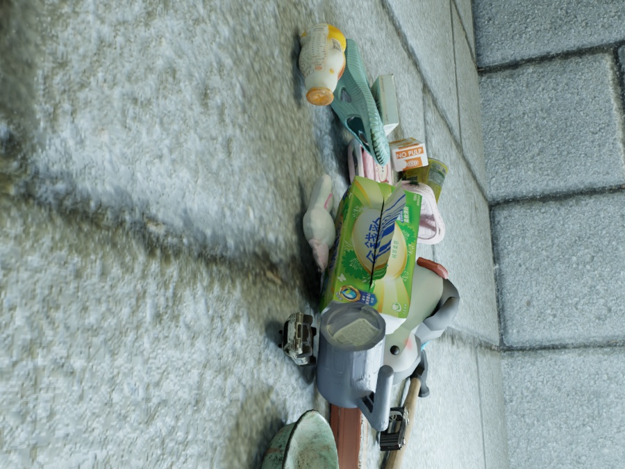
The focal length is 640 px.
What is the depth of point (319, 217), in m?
0.803
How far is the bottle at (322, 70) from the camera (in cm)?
85.3
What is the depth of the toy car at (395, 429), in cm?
103.6
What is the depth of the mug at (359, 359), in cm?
75.9
